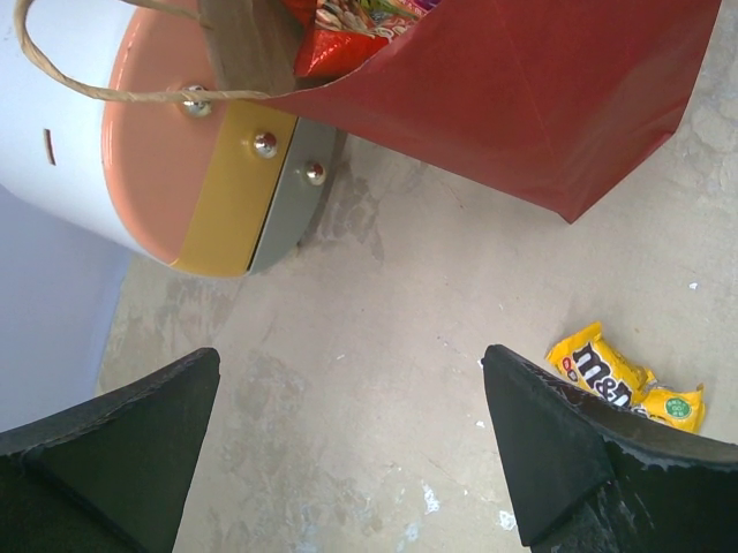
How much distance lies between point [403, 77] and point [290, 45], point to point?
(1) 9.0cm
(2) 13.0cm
(2) 13.0cm
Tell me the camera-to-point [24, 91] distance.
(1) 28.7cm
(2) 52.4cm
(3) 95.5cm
(1) 28.7cm
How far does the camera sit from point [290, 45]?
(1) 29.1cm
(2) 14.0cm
(1) 29.1cm
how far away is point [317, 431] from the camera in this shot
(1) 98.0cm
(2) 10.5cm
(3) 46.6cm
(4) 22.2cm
(3) 46.6cm
